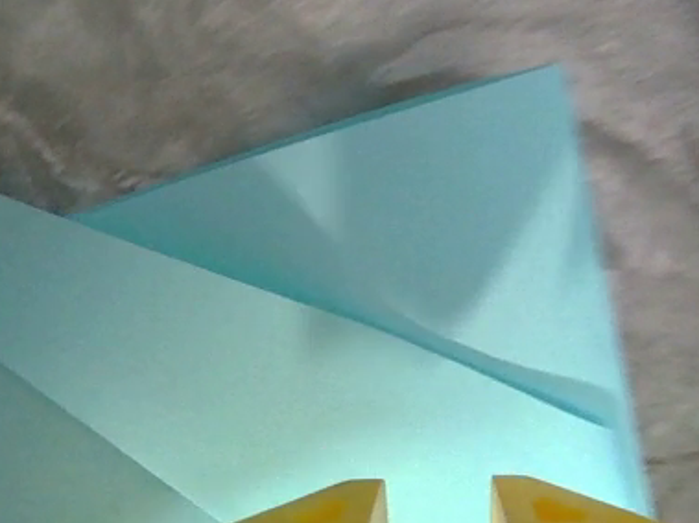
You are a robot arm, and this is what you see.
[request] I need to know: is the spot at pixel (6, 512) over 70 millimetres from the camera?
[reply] yes
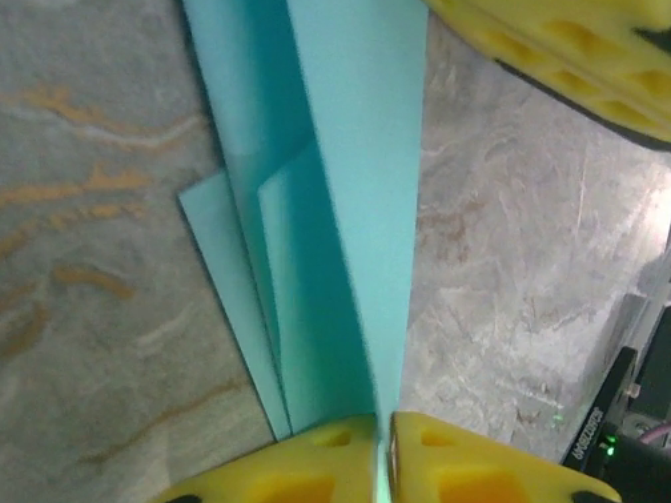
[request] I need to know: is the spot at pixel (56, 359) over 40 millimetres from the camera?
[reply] yes
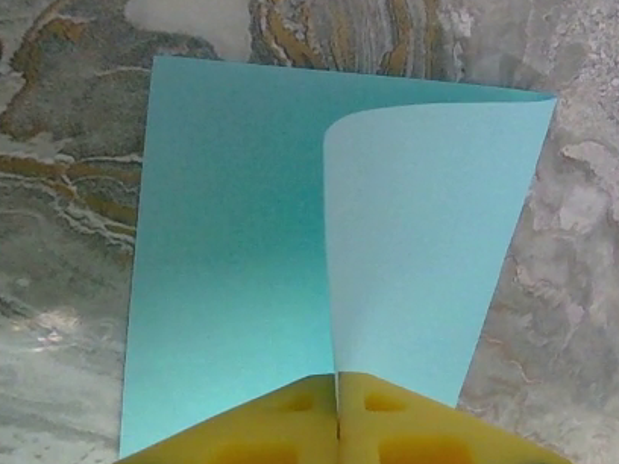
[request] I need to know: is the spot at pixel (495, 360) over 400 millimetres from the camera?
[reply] no
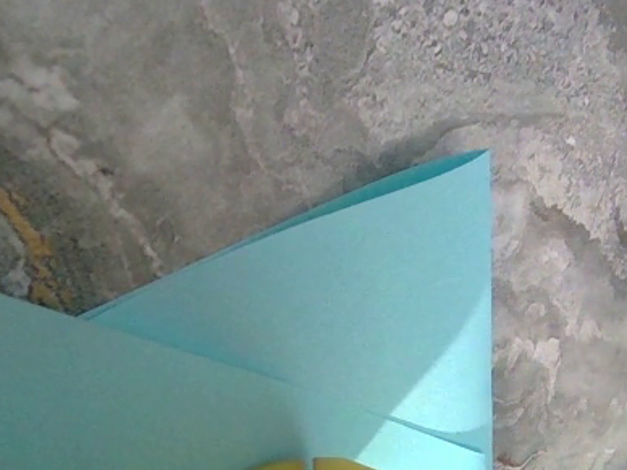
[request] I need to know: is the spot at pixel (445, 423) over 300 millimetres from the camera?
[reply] no
